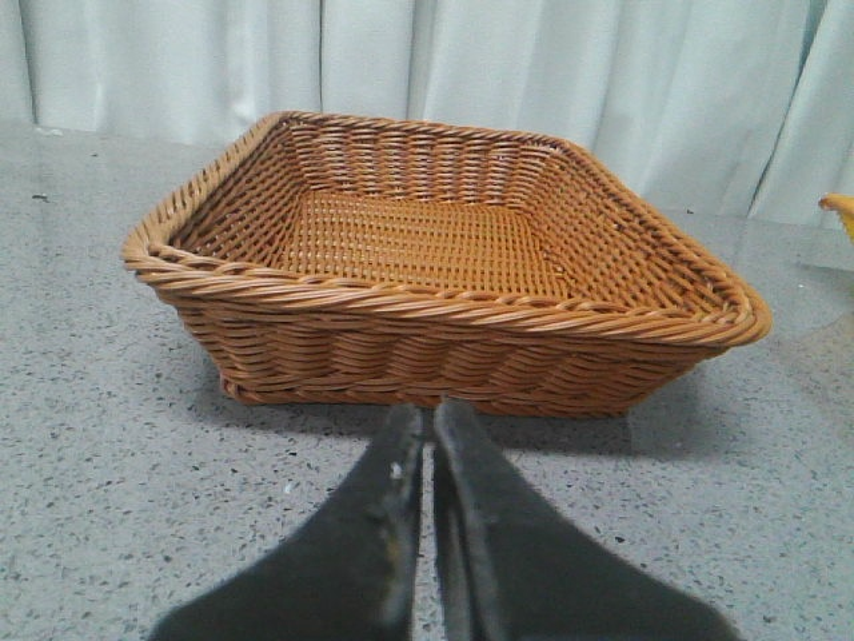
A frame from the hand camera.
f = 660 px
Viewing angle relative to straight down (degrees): 64
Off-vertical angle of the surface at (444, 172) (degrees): 20
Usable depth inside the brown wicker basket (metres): 0.06
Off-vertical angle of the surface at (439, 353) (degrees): 33
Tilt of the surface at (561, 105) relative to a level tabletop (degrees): 86
